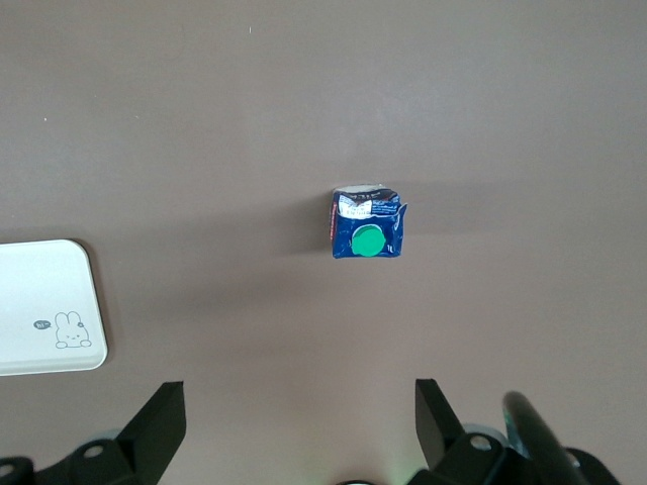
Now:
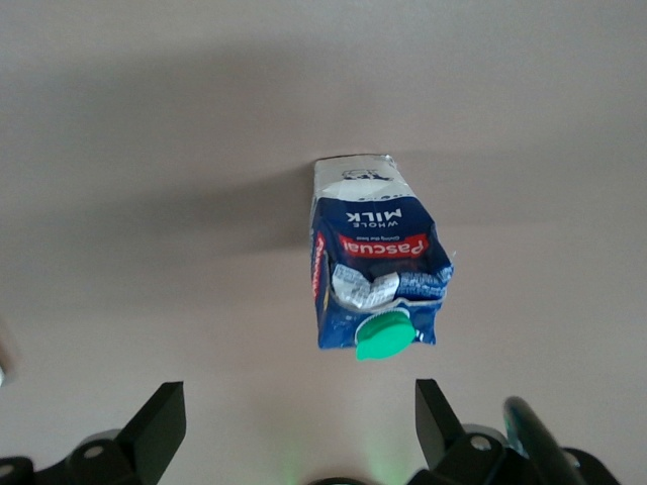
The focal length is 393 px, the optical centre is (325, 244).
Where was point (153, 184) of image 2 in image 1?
[231, 205]
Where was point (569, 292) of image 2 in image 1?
[528, 289]
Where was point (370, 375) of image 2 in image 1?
[380, 364]
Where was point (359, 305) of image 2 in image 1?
[352, 215]
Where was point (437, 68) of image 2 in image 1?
[406, 131]
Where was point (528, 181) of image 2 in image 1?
[477, 201]
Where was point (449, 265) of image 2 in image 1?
[397, 195]
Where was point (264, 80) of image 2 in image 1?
[303, 140]
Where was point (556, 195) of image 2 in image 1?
[499, 211]
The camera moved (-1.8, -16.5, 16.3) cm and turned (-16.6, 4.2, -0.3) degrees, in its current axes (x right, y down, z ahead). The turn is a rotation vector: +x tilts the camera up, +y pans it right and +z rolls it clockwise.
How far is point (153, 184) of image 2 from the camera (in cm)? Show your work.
In image 1: (231, 205)
Lens distortion: small
With the camera's turn undone = (231, 205) rotated by (16.6, -4.2, 0.3) degrees = (192, 80)
Parallax in y = 80 - 184 = -104 px
Pixels from centre = 80 - 244 = -164 px
Depth = (focal length * move down - pixels from centre * move ahead) / parallax = (393 * (-16.5) - (-164) * 16.3) / (-104) = (-6484.5 - (-2673.2)) / (-104) = -3811.3 / (-104) = 36.6 cm
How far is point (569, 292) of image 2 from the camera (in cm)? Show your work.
In image 1: (528, 289)
Lens distortion: small
With the camera's turn undone = (528, 289) rotated by (16.6, -4.2, 0.3) degrees = (494, 176)
Parallax in y = 176 - 292 = -116 px
Pixels from centre = 176 - 244 = -68 px
Depth = (focal length * move down - pixels from centre * move ahead) / parallax = (393 * (-16.5) - (-68) * 16.3) / (-116) = (-6484.5 - (-1108.4)) / (-116) = -5376.1 / (-116) = 46.3 cm
